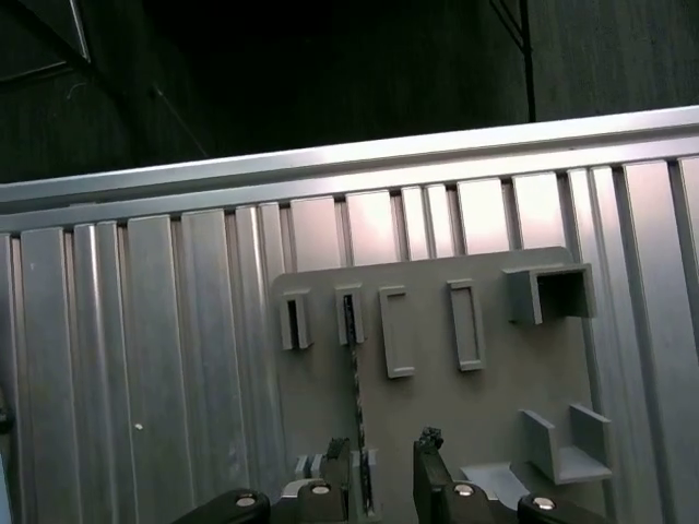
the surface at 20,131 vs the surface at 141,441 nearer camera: The surface at 141,441
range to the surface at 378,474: 29.1 cm
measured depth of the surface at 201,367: 30.2 cm
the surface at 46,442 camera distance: 30.1 cm
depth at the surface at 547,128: 30.8 cm
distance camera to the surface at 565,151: 30.8 cm
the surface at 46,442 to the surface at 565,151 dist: 42.2 cm
